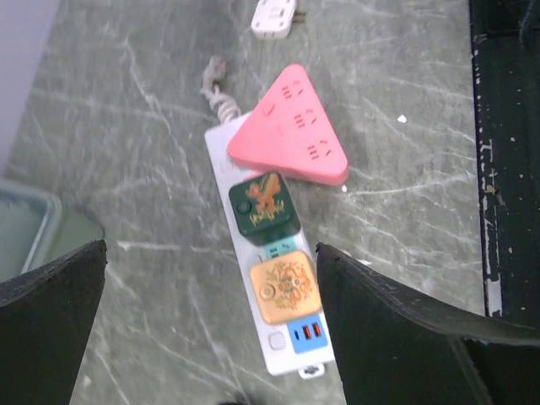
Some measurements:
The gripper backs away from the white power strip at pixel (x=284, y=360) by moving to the left.
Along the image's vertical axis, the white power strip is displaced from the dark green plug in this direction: down.
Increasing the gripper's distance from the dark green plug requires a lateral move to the left.
